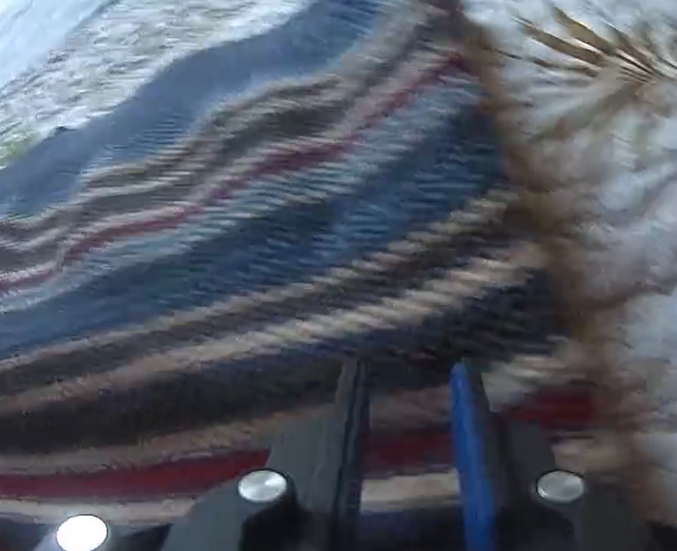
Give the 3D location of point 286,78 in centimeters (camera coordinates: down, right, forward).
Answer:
(-8.2, -2.3, 23.6)

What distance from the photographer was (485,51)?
8.92 inches

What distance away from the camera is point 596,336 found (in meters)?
0.152

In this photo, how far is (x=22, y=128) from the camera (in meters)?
0.481

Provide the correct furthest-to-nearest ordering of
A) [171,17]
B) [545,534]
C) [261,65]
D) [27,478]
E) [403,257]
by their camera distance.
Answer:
[171,17], [261,65], [27,478], [403,257], [545,534]

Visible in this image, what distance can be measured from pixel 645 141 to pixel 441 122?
69 millimetres

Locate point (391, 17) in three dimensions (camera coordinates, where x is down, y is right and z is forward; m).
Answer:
(-0.103, 0.020, 0.218)

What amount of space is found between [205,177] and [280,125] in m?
0.036

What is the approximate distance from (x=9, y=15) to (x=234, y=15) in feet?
2.229

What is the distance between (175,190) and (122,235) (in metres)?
0.029

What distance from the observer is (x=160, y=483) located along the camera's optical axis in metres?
0.170

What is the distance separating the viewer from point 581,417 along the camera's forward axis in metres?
0.123

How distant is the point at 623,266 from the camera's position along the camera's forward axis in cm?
15.6

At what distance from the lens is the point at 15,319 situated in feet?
0.764

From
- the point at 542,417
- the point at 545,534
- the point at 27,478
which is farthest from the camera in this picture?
the point at 27,478

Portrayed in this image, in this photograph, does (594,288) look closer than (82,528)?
No

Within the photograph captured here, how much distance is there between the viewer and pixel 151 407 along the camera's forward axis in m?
0.180

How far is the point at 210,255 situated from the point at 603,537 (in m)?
0.158

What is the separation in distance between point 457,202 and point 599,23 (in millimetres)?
117

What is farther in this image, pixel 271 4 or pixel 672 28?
pixel 271 4

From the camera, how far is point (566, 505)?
0.070 metres

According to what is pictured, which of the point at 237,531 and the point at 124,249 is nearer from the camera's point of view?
the point at 237,531

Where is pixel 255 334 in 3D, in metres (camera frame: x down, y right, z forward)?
(0.017, -0.024, 0.171)
